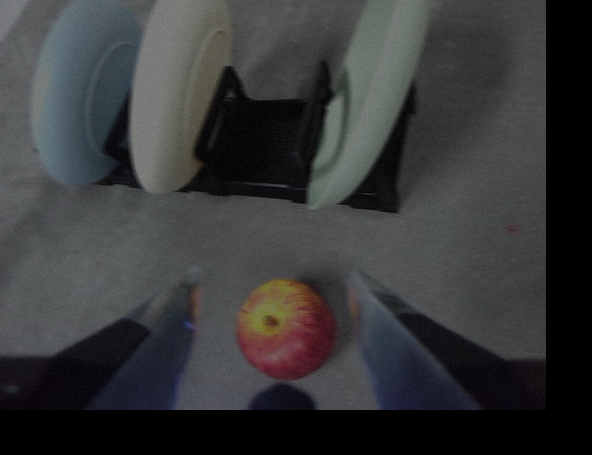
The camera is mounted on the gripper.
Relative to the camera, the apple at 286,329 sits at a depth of 0.274 metres.
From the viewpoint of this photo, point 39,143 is 0.356 metres away.
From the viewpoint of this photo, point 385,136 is 0.238 metres away.
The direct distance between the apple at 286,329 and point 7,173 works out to 0.542 metres.
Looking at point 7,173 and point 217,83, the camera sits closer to point 217,83.
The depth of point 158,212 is 0.455 metres.
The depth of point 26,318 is 0.458 metres.
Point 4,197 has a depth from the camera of 0.582 metres.
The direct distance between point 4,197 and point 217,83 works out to 0.399 metres.
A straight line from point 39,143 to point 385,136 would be 0.300 metres long.
